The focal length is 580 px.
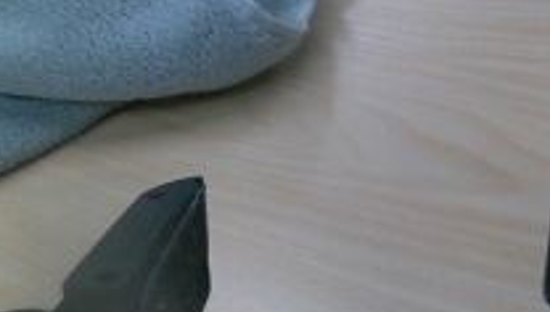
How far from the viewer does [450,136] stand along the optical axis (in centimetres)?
20.1

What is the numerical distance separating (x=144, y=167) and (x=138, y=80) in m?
0.035

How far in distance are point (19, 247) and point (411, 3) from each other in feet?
0.633

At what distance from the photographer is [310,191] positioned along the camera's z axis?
7.93 inches

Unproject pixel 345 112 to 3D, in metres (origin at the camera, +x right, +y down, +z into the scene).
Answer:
(0.028, -0.017, 0.224)

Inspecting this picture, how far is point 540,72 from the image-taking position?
8.29 inches

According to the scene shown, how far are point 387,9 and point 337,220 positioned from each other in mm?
120

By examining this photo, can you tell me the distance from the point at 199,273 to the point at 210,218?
0.357ft

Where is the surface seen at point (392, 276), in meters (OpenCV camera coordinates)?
(0.036, 0.036, 0.169)

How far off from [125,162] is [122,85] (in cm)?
3.1

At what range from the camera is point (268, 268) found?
183 millimetres

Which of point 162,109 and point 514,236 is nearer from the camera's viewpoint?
point 514,236

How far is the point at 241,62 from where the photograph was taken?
0.758 feet

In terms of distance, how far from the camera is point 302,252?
0.184 meters

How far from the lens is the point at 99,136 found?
0.838ft

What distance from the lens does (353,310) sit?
165mm

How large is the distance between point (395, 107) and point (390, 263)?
71 mm

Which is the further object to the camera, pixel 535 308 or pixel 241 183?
pixel 241 183

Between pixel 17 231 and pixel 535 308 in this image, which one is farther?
pixel 17 231

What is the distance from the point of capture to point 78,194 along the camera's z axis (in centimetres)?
23.4

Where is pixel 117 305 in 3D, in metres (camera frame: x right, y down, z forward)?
(-0.018, 0.018, 0.069)
